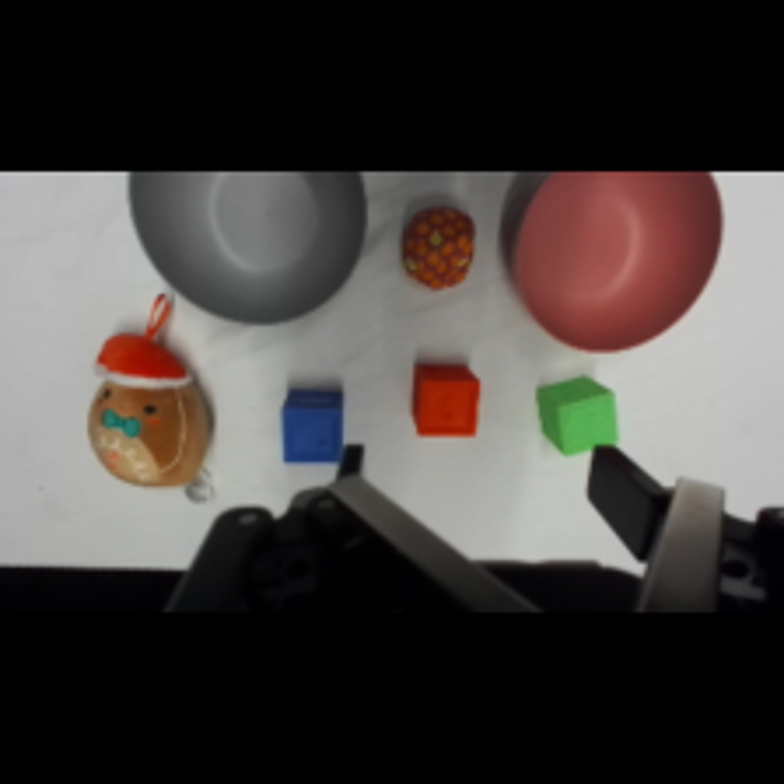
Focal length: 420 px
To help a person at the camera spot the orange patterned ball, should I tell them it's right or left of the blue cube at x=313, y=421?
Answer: Right.
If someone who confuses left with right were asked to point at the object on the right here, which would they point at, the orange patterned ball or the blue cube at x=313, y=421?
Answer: The blue cube.
